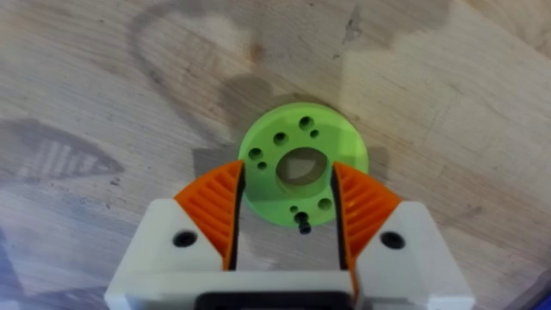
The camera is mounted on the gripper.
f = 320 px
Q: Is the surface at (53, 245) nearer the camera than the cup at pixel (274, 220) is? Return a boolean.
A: No cup in view, so I can't say.
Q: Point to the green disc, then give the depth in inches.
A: (300, 129), 7.8 inches
